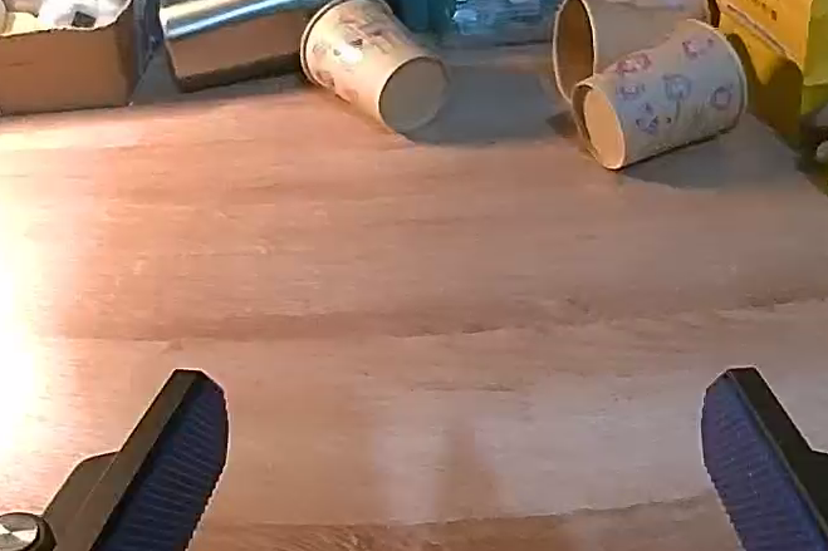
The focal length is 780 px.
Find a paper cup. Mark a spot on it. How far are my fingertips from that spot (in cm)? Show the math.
Where the fingertips would meet: at (466, 384), depth ≈ 12.9 cm
Paper cup: at (359, 48), depth ≈ 46.6 cm
Ahead = object depth - fingertip depth = 46.6 - 12.9 = 33.7 cm
Right of the fingertips ≈ -6.2 cm
Down from the fingertips ≈ -11.2 cm
Distance = sqrt(ahead^2 + right^2 + down^2) = sqrt(33.7^2 + (-6.2)^2 + (-11.2)^2) = 36.0 cm
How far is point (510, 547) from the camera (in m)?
0.236
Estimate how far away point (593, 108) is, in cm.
42.5
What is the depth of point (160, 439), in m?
0.092
